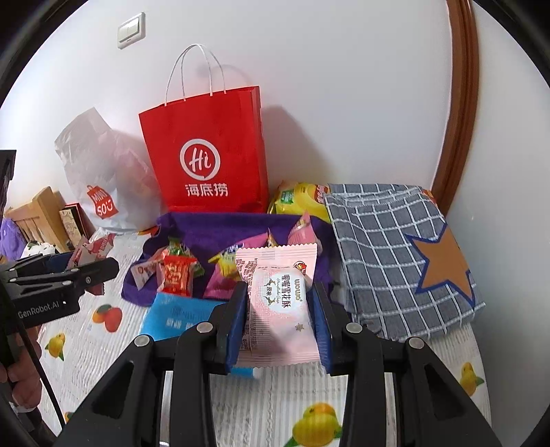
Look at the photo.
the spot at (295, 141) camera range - 44.1 cm.
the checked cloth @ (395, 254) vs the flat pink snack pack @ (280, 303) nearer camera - The flat pink snack pack.
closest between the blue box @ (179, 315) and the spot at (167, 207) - The blue box @ (179, 315).
